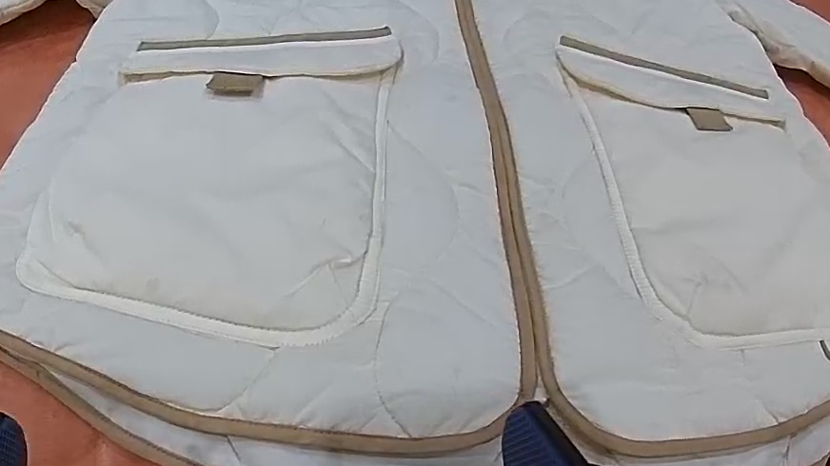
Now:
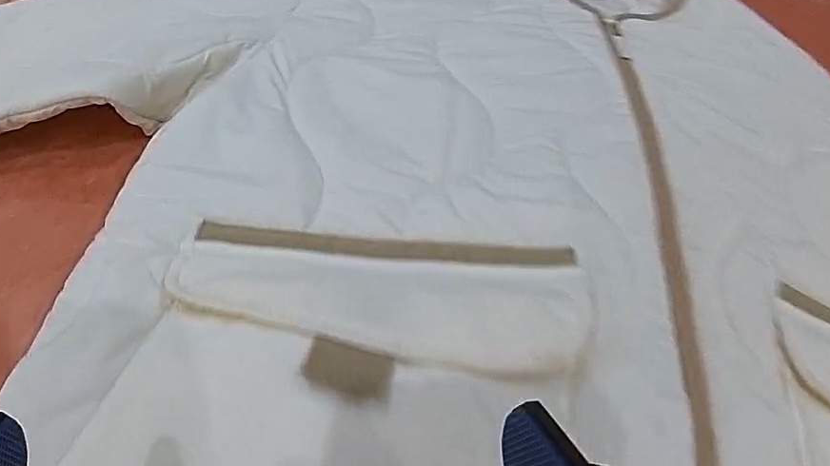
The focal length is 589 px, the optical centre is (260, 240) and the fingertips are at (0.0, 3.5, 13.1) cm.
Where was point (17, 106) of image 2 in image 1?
[6, 3]
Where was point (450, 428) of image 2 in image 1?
[302, 101]
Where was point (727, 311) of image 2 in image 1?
[512, 51]
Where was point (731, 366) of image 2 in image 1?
[514, 76]
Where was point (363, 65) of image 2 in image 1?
out of view
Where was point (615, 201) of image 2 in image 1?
[424, 6]
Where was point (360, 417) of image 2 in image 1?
[246, 103]
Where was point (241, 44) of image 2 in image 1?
out of view
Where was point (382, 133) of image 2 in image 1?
out of view
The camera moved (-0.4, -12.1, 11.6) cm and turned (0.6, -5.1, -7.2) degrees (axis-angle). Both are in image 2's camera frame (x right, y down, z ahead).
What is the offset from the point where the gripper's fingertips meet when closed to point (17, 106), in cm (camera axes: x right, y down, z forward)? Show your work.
Match in image 1: (6, 3)
Lens distortion: too large to triangulate
Depth ≈ 28.2 cm
Right of the camera ≈ -12.6 cm
Down from the camera ≈ -7.0 cm
Offset = (right, down, depth) - fingertips = (-12.6, -7.0, 28.2) - (0.0, 3.5, 13.1) = (-12.6, -10.5, 15.1) cm
If I closed now, would that point be between the fingertips? no
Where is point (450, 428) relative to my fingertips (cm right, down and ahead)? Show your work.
Match in image 1: (302, 101)
Lens distortion: noticeable, but triangulation still works here
With the camera's turn undone = (302, 101) rotated by (-0.6, 5.1, 7.2) degrees = (372, 116)
Parallax in y = 116 - 428 = -312 px
Pixels from centre = 116 - 240 = -124 px
Depth = (focal length × move down - pixels from centre × move ahead) / parallax = (589 × (-12.1) - (-124) × 11.6) / (-312) = (-7126.9 - (-1438.4)) / (-312) = -5688.5 / (-312) = 18.2 cm
Right of the camera ≈ 6.3 cm
Down from the camera ≈ 6.3 cm
Offset = (right, down, depth) - fingertips = (6.3, 6.3, 18.2) - (0.0, 3.5, 13.1) = (6.3, 2.8, 5.1) cm
If I closed now, would that point be between the fingertips? no
